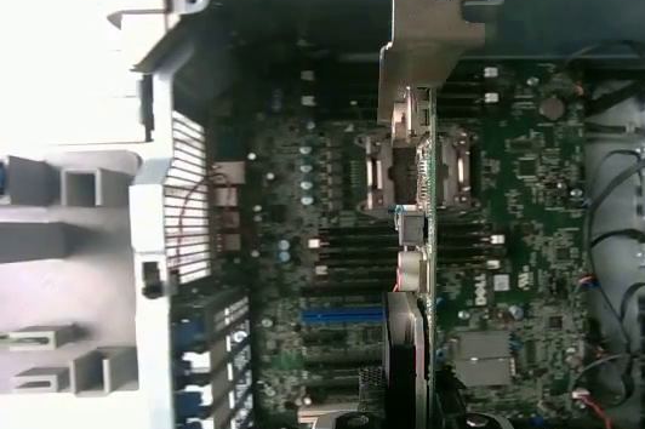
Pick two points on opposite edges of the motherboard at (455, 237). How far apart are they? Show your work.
Actual size ≈ 29.6 cm
Endpoints: (225, 245), (581, 233)
Apparent size = √((581 - 225)² + (245 - 233)²) = 356 px
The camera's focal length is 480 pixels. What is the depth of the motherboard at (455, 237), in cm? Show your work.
Distance = focal length · actual size / apparent size = 480 · 29.6 / 356 = 39.9 cm
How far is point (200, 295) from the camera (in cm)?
32.3
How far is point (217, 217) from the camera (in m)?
0.377
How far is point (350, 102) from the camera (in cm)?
39.3
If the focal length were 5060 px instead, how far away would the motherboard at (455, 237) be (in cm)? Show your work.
Distance = focal length · actual size / apparent size = 5060 · 29.6 / 356 = 420.7 cm
